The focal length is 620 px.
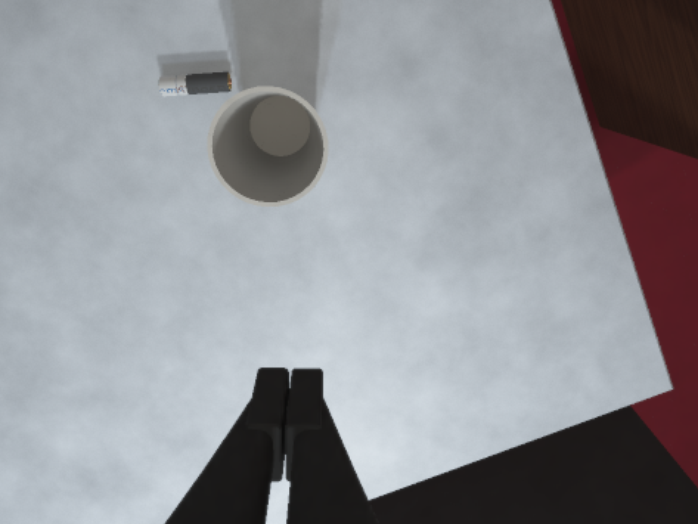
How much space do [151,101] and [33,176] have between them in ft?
0.367

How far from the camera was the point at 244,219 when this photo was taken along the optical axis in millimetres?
488

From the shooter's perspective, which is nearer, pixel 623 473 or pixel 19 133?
pixel 19 133

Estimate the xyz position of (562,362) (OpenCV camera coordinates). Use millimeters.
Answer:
(182, 85, 540)

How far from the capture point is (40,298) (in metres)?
0.506

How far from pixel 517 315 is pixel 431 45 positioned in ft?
0.755

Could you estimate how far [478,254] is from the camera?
1.653 ft

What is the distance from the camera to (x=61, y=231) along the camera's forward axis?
486mm

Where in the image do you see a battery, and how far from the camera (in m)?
(195, 83), 0.437 m

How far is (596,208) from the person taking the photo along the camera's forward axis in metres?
0.494

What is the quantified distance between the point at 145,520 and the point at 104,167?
1.097 feet

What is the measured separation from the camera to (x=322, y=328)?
0.522 metres

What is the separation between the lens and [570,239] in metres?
0.502

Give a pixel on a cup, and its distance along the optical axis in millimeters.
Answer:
(267, 146), 464 millimeters

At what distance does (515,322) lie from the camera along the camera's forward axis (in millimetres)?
526

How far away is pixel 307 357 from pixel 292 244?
0.103 m

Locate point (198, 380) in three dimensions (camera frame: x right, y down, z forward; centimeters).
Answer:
(-13.0, 10.1, 53.6)
